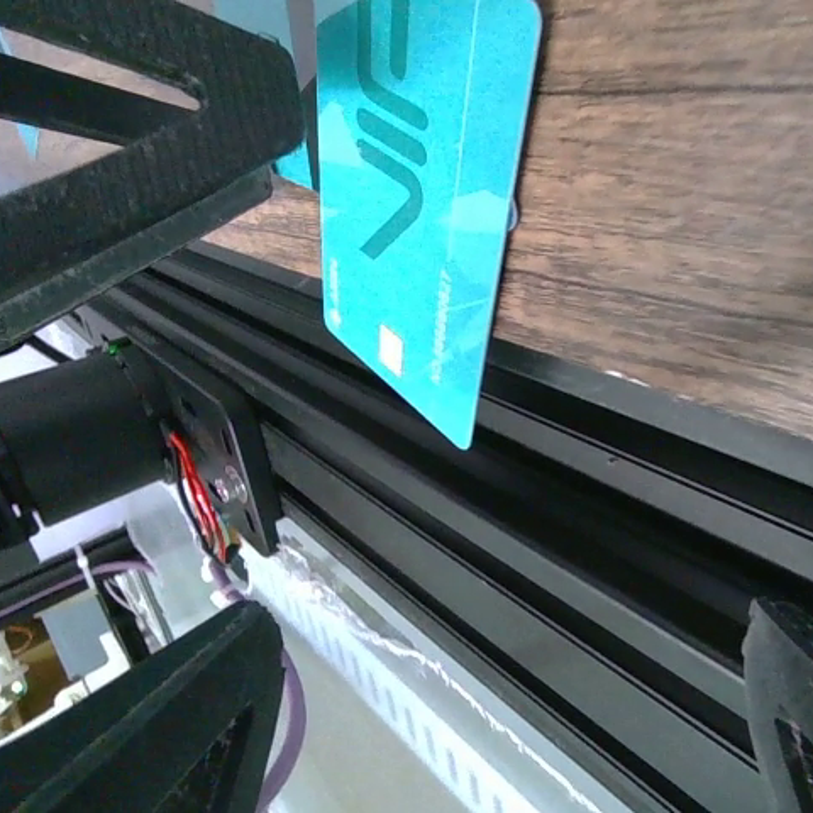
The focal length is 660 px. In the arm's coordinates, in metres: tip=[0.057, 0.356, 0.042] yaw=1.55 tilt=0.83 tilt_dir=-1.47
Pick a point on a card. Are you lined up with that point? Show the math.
Card: at (425, 80)
Going straight down, the gripper lands at: (671, 527)
Gap right in the picture ≈ -0.051 m
Gap up in the picture ≈ 0.070 m
Picture right, in the arm's axes = (cos(yaw), sin(yaw)) = (cos(1.55), sin(1.55)) = (0.021, 1.000)
Picture up, in the arm's axes = (-sin(yaw), cos(yaw)) = (-1.000, 0.021)
Move = gap right × picture right + gap up × picture up = -0.051 × (0.021, 1.000) + 0.070 × (-1.000, 0.021) = (-0.071, -0.050) m
Target = tip + move = (0.057, 0.356) + (-0.071, -0.050) = (-0.014, 0.306) m
Length of the move = √((-0.071)² + (-0.050)²) = 0.087 m
Lined up (within 0.02 m)? 0.087 ≥ 0.02, so no
